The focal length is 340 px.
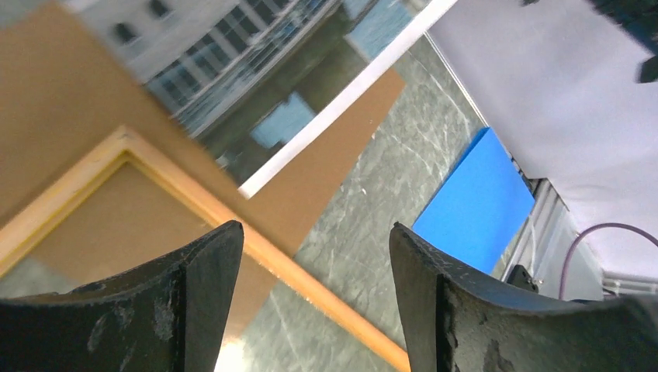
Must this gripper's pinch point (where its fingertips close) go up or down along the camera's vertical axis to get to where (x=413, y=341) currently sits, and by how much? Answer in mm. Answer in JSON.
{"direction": "down", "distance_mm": 31}

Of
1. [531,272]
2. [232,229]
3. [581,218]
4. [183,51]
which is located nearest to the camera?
[232,229]

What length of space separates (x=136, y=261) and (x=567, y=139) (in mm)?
637

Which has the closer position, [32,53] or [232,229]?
[232,229]

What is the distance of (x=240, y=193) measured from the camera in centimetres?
33.2

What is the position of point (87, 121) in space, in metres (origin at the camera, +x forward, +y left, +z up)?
(0.276, 0.200, 0.056)

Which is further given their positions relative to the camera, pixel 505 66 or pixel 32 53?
pixel 505 66

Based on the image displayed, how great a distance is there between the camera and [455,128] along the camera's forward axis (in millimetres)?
515

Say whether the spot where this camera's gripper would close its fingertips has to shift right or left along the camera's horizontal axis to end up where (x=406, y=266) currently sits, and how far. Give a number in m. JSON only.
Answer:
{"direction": "right", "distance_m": 0.033}

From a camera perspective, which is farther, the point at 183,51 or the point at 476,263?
the point at 476,263

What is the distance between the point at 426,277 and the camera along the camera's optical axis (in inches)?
3.68

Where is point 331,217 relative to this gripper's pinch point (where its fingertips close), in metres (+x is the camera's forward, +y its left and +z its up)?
(0.238, -0.010, -0.016)

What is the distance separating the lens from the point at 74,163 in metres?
0.268

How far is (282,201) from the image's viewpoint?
35.4 centimetres

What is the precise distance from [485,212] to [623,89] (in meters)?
0.245

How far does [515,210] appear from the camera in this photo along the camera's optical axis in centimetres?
54.5

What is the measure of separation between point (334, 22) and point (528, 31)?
32.9 cm

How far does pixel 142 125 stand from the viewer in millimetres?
296

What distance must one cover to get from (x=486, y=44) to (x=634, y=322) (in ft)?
1.903

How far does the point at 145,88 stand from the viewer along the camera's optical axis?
11.82 inches

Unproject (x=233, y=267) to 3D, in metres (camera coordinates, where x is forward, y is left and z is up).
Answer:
(0.136, 0.039, -0.032)

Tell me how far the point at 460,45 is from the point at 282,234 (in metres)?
0.422

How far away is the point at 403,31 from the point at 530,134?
422 mm

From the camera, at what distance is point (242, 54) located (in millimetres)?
326

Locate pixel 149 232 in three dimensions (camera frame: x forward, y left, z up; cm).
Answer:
(28.9, 15.5, -3.8)

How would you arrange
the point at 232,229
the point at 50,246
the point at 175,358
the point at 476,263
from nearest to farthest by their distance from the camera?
the point at 175,358 < the point at 232,229 < the point at 50,246 < the point at 476,263

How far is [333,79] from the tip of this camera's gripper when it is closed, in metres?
0.197
